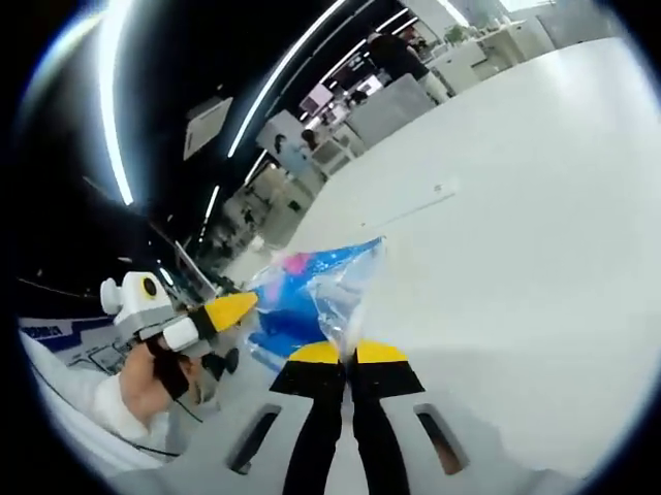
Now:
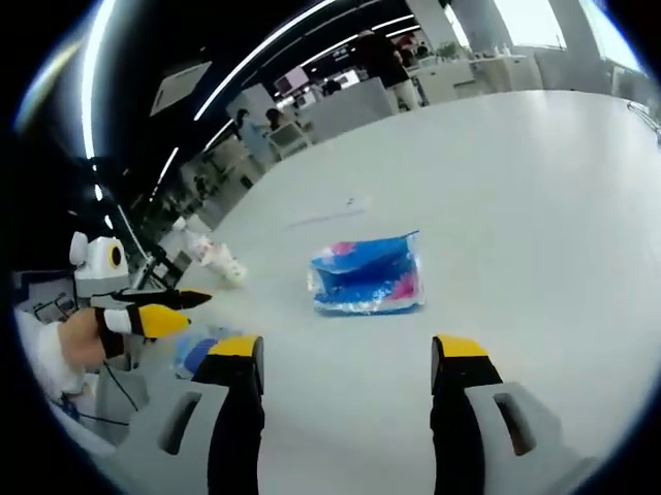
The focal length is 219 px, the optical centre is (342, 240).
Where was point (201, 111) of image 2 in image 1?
[234, 147]
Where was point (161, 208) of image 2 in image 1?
[212, 247]
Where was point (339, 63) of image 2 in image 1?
[357, 72]
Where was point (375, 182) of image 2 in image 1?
[452, 166]
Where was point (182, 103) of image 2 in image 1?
[213, 143]
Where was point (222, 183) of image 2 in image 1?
[269, 212]
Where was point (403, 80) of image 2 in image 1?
[425, 74]
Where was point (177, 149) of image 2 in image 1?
[217, 187]
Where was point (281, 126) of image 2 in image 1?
[320, 144]
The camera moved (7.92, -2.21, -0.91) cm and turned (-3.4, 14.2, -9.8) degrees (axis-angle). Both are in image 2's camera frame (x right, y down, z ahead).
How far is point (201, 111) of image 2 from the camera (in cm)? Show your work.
Match in image 1: (234, 147)
Lens distortion: too large to triangulate
Depth by eye ≈ 356.3 cm
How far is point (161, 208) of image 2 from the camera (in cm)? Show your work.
Match in image 1: (212, 247)
Lens distortion: too large to triangulate
Depth by eye ≈ 406.9 cm
